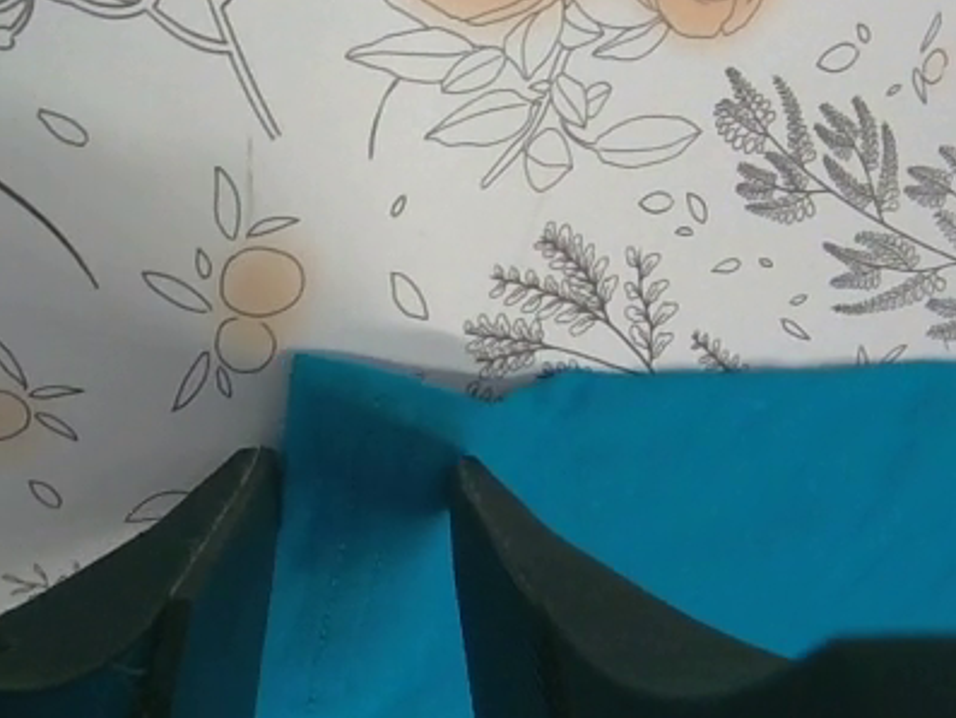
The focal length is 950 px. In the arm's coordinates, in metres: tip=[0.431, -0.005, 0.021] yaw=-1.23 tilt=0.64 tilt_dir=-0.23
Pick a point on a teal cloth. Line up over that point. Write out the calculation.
Teal cloth: pixel (803, 507)
Going straight down, the gripper lands at: (344, 458)
Offset right in the image ≈ 0.100 m
Offset up in the image ≈ -0.027 m
Image right, in the arm's axes = (cos(yaw), sin(yaw)) = (cos(-1.23), sin(-1.23)) = (0.334, -0.942)
Image up, in the arm's axes = (-sin(yaw), cos(yaw)) = (0.942, 0.334)
Move = offset right × image right + offset up × image up = 0.100 × (0.334, -0.942) + (-0.027) × (0.942, 0.334) = (0.008, -0.103) m
Target = tip + move = (0.431, -0.005) + (0.008, -0.103) = (0.439, -0.108) m
Length of the move = √(0.008² + (-0.103)²) = 0.103 m
Lined up to begin with (within 0.02 m)? 0.103 ≥ 0.02, so no
